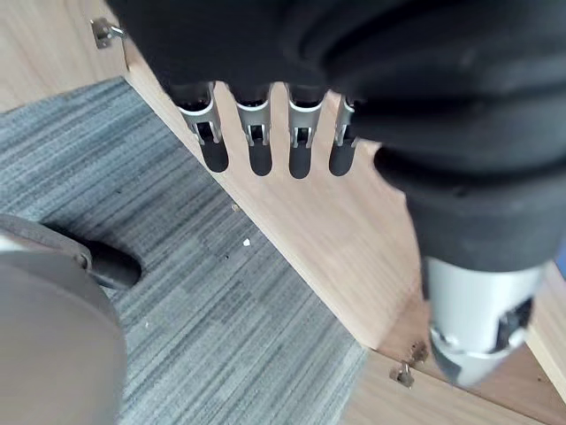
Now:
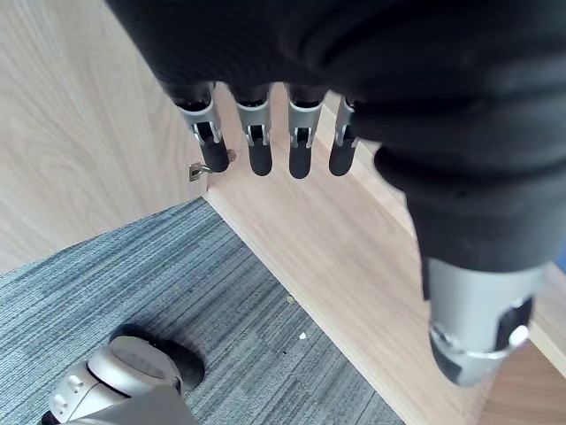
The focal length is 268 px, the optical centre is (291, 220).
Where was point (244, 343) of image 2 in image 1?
[184, 248]
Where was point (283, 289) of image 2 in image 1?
[227, 197]
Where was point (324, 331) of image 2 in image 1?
[268, 239]
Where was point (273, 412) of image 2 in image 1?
[215, 308]
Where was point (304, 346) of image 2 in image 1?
[248, 252]
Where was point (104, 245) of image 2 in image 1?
[4, 132]
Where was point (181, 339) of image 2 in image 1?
[112, 241]
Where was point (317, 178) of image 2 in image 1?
hidden
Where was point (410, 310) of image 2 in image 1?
[355, 221]
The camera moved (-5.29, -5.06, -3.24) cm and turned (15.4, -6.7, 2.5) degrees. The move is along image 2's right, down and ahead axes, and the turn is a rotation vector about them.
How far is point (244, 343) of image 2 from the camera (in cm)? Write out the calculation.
Same point in image 1: (184, 248)
Lens distortion: small
Corrected for the turn = (184, 248) rotated by (-15.4, 6.7, -2.5) degrees = (216, 326)
Parallax in x = 216 - 244 = -28 px
Pixels from centre = 216 - 291 = -75 px
Depth = (focal length × move right - pixels from centre × move ahead) / parallax = (268 × (-5.29) - (-75) × (-3.24)) / (-28) = (-1417.72 - 243) / (-28) = -1660.72 / (-28) = 59.3 cm
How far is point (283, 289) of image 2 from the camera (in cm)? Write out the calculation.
Same point in image 1: (227, 197)
Lens distortion: small
Corrected for the turn = (227, 197) rotated by (-15.4, 6.7, -2.5) degrees = (260, 272)
Parallax in x = 260 - 283 = -23 px
Pixels from centre = 260 - 291 = -31 px
Depth = (focal length × move right - pixels from centre × move ahead) / parallax = (268 × (-5.29) - (-31) × (-3.24)) / (-23) = (-1417.72 - 100.44) / (-23) = -1518.16 / (-23) = 66.0 cm
